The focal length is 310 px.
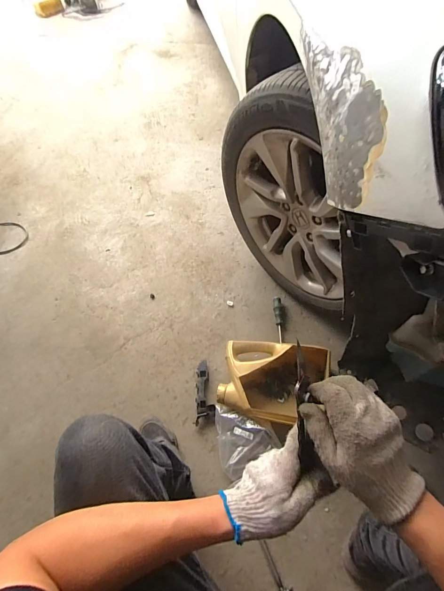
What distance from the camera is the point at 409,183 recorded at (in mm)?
344

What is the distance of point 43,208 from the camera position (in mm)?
1371

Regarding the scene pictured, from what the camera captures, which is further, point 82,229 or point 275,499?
point 82,229

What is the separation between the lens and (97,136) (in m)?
1.616

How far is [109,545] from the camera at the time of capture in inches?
12.58

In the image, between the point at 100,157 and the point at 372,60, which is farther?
the point at 100,157

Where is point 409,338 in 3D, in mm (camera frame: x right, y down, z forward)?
(331, 76, 544)

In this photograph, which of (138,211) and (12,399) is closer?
(12,399)

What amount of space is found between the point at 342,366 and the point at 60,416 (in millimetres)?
793

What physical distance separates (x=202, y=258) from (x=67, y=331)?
0.535 m

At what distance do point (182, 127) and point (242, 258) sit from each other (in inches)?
36.65

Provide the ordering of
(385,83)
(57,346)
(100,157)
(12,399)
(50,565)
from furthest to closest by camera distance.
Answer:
(100,157) → (57,346) → (12,399) → (385,83) → (50,565)

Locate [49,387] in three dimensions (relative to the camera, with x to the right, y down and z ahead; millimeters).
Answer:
(-528, 281, 941)

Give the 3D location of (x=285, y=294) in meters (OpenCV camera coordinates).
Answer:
(0.217, -0.002, 1.049)

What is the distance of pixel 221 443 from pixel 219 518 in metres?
0.490

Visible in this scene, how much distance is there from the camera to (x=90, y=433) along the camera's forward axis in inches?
16.00

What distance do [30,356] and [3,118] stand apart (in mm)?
1625

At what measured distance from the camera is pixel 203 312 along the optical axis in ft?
3.417

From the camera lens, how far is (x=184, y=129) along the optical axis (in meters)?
1.612

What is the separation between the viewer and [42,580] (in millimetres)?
286

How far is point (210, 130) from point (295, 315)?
1130 mm

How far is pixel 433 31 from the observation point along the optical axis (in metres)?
0.313

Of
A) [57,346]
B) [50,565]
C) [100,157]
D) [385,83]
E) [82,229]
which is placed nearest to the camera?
[50,565]
